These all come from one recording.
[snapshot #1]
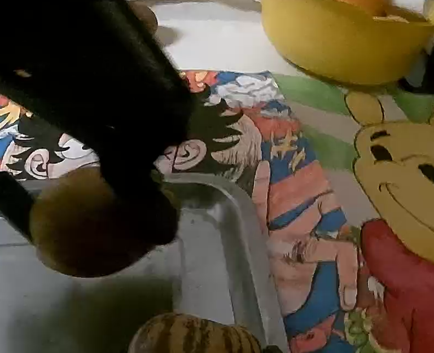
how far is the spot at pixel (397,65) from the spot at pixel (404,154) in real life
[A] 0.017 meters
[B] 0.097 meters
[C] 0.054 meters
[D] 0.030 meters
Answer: [B] 0.097 meters
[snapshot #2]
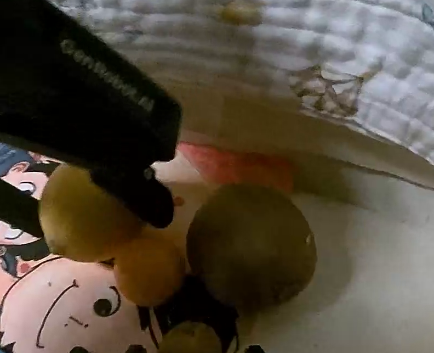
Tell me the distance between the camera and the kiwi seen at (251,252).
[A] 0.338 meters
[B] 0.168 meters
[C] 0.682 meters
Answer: [B] 0.168 meters
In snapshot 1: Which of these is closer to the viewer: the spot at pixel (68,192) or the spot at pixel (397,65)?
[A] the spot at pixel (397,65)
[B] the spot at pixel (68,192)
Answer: [B] the spot at pixel (68,192)
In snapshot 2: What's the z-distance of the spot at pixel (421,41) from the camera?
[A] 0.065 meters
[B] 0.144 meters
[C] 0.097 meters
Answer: [B] 0.144 meters
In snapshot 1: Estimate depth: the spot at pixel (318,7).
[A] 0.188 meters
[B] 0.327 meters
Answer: [B] 0.327 meters
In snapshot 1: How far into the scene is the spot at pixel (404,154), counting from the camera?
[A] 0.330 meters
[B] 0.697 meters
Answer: [A] 0.330 meters
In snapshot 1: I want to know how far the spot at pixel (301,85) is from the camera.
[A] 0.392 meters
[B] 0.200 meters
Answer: [A] 0.392 meters
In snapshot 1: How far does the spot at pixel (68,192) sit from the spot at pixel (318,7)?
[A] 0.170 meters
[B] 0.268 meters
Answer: [B] 0.268 meters
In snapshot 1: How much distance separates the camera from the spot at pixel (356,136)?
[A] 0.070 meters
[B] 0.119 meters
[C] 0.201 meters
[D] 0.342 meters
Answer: [D] 0.342 meters
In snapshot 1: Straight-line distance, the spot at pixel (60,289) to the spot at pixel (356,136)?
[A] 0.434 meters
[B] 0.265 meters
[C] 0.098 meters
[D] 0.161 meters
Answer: [B] 0.265 meters
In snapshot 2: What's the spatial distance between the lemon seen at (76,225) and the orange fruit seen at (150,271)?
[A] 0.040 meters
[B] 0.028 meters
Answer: [A] 0.040 meters
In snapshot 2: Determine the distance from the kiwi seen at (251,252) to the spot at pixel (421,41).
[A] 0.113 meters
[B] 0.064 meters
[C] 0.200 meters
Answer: [A] 0.113 meters
